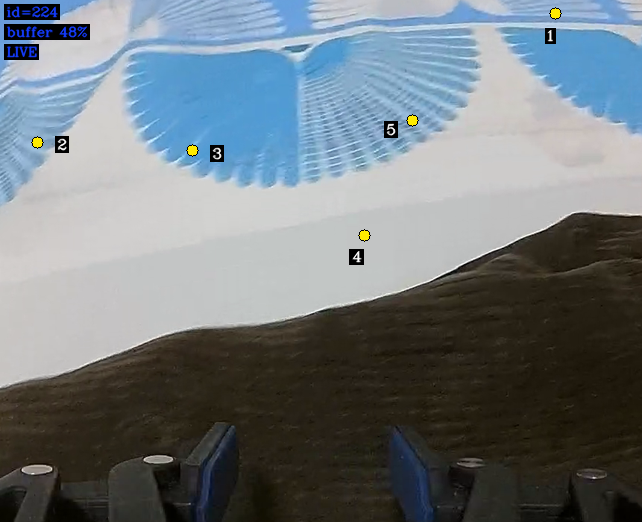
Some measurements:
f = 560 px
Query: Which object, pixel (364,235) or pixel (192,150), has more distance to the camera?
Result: Looks like pixel (192,150).
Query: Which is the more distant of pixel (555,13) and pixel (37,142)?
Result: Farther: pixel (555,13)
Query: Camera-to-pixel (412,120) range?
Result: Roughly 36.0 cm from the viewpoint.
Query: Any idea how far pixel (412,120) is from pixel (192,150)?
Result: That's roughly 14.7 cm.
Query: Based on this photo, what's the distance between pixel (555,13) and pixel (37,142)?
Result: Estimated: 44.5 cm.
